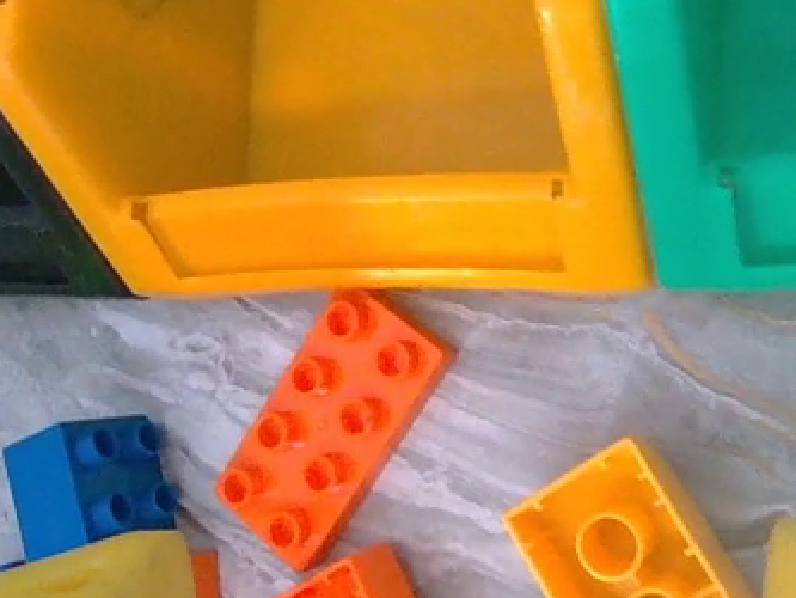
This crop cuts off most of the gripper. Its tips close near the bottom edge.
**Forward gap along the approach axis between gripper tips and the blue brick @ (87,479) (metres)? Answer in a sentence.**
The forward distance from the fingertips along the gripper's pointing direction to the blue brick @ (87,479) is 0.105 m.

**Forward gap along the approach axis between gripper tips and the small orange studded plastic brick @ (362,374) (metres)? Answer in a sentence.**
The forward distance from the fingertips along the gripper's pointing direction to the small orange studded plastic brick @ (362,374) is 0.112 m.

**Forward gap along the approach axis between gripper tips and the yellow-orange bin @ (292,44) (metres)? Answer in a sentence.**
The forward distance from the fingertips along the gripper's pointing direction to the yellow-orange bin @ (292,44) is 0.170 m.

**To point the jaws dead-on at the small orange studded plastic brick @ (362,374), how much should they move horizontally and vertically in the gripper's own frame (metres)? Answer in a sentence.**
Aligning the claw with the small orange studded plastic brick @ (362,374) in the gripper's frame takes 0.026 m to the left and 0.054 m down.

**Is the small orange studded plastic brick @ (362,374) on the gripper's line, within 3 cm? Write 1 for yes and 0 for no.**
0

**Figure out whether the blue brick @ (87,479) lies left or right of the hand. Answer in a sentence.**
Measured against the claw, the blue brick @ (87,479) lies left.

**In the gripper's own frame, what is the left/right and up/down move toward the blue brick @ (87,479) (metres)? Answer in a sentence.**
Aligning the claw with the blue brick @ (87,479) in the gripper's frame takes 0.092 m to the left and 0.079 m down.

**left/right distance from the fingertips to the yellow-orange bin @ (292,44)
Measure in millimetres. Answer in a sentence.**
The lateral offset of the yellow-orange bin @ (292,44) from the gripper fingertips is 46 mm to the left.

